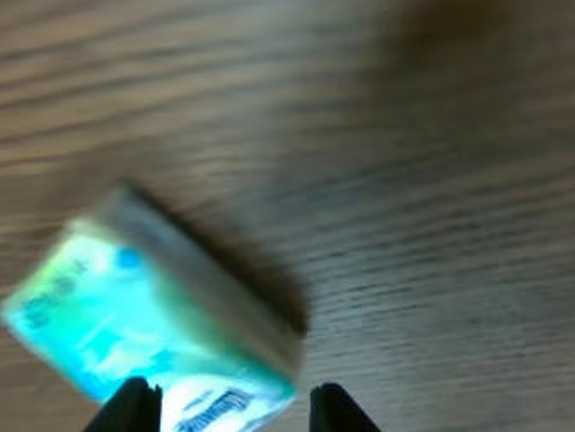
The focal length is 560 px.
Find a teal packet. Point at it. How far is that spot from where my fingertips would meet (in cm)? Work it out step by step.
Where the fingertips would meet: at (246, 409), depth ≈ 9.5 cm
Teal packet: at (128, 308), depth ≈ 14.0 cm
Forward = object depth − fingertip depth = 14.0 − 9.5 = 4.5 cm
Right of the fingertips ≈ -3.0 cm
Down from the fingertips ≈ -0.9 cm
Straight-line distance = √(forward² + right² + down²) = √(4.5² + (-3.0)² + (-0.9)²) = 5.5 cm
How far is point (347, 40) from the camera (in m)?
0.13
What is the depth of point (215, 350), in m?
0.14
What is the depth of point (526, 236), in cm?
13.9
